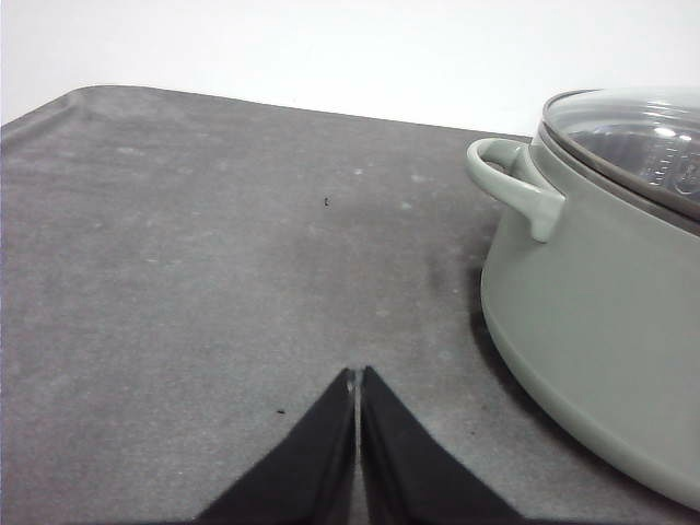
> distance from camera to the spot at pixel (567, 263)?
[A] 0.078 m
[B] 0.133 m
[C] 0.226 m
C
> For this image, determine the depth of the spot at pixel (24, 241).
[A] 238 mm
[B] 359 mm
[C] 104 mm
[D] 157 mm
B
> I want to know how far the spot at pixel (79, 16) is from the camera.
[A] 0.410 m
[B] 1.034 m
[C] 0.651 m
C
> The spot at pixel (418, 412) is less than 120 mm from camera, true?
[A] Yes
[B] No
B
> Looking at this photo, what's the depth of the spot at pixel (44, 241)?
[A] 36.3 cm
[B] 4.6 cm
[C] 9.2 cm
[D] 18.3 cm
A
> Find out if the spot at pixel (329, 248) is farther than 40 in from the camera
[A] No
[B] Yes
A
